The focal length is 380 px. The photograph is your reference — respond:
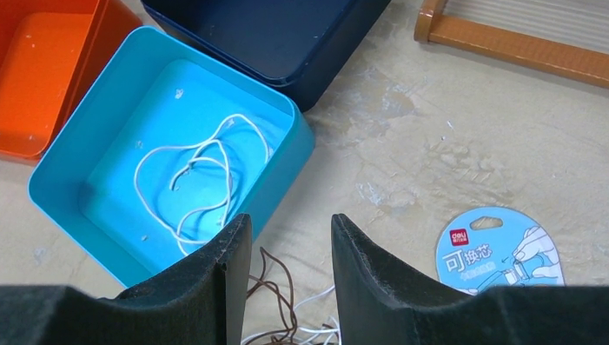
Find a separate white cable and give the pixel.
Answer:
(228,177)

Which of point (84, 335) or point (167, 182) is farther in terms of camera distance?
point (167, 182)

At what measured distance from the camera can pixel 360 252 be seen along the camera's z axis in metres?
0.10

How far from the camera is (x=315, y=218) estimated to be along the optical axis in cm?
30.9

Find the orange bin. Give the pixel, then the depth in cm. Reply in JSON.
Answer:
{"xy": [23, 64], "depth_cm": 43.2}

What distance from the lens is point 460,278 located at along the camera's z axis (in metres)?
0.27

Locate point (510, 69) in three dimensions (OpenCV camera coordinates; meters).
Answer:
(0.163, -0.081, 0.304)

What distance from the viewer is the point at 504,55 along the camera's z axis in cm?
28.7

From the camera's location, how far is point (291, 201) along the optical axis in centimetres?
31.7

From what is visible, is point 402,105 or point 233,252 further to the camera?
point 402,105

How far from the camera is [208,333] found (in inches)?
2.88

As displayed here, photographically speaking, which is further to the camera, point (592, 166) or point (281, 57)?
point (281, 57)

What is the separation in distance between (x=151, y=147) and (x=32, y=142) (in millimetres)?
152

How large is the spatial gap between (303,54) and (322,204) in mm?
141

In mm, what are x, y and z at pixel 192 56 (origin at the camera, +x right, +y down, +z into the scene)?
(-101, -104, 338)

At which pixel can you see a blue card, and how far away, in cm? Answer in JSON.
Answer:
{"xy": [496, 249], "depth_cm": 27.1}

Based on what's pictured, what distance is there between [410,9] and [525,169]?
0.17 m

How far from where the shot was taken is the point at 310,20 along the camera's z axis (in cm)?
35.8

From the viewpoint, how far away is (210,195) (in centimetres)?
33.3

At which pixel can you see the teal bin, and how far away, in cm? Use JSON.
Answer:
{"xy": [110, 142], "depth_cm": 37.0}

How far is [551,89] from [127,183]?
14.66 inches
